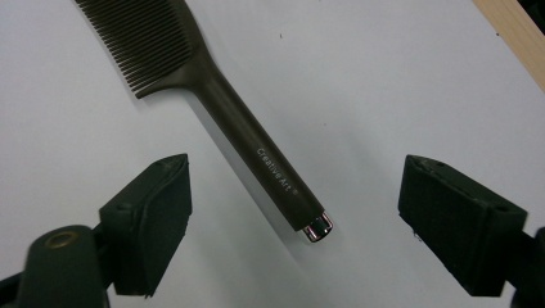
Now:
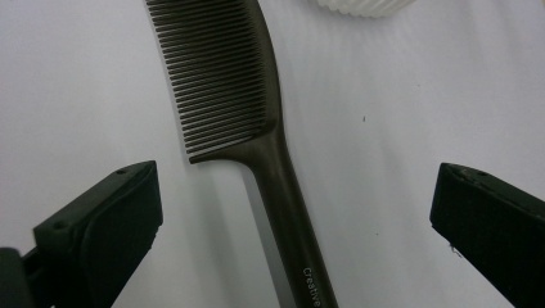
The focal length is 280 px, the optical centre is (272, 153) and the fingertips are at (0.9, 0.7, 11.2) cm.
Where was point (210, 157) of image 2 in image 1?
[152, 89]
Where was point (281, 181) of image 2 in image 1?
[218, 90]
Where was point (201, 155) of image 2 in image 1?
[144, 90]
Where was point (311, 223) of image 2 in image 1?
[256, 118]
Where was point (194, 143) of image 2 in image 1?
[135, 81]
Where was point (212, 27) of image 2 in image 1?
out of view
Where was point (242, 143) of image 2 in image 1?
[175, 69]
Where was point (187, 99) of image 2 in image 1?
[115, 44]
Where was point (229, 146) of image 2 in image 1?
[166, 76]
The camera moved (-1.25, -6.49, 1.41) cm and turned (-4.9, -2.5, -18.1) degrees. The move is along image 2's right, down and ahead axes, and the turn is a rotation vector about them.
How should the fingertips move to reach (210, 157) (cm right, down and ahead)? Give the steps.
Match in image 1: (152, 89)
Lens distortion: small
Without the rotation = (152, 89) rotated by (4.9, 2.5, 18.1) degrees = (193, 32)
Parallax in y = 32 − 157 = -125 px
Pixels from centre = 32 − 153 = -121 px
Depth = (focal length × move down − pixels from centre × move ahead) ÷ parallax = (280 × (-6.49) − (-121) × 1.41) ÷ (-125) = (-1817.2 − (-170.61)) ÷ (-125) = -1646.59 ÷ (-125) = 13.2 cm
Right of the camera = (x − centre x) × depth ÷ focal length = (210 − 272) × 13.2 ÷ 280 = -2.9 cm
Down from the camera = (y − centre y) × depth ÷ focal length = (157 − 153) × 13.2 ÷ 280 = 0.2 cm
From the fingertips = (right, down, depth) − fingertips = (-2.9, 0.2, 13.2) − (0.9, 0.7, 11.2) = (-3.8, -0.5, 2.0) cm
Between the fingers? no
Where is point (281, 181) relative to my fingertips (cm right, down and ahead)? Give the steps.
Match in image 1: (218, 90)
Lens distortion: small
Without the rotation = (218, 90) rotated by (4.9, 2.5, 18.1) degrees = (256, 53)
Parallax in y = 53 − 181 = -128 px
Pixels from centre = 53 − 153 = -100 px
Depth = (focal length × move down − pixels from centre × move ahead) ÷ parallax = (280 × (-6.49) − (-100) × 1.41) ÷ (-128) = (-1817.2 − (-141)) ÷ (-128) = -1676.2 ÷ (-128) = 13.1 cm
Right of the camera = (x − centre x) × depth ÷ focal length = (281 − 272) × 13.1 ÷ 280 = 0.4 cm
Down from the camera = (y − centre y) × depth ÷ focal length = (181 − 153) × 13.1 ÷ 280 = 1.3 cm
From the fingertips = (right, down, depth) − fingertips = (0.4, 1.3, 13.1) − (0.9, 0.7, 11.2) = (-0.5, 0.6, 1.9) cm
Between the fingers? no
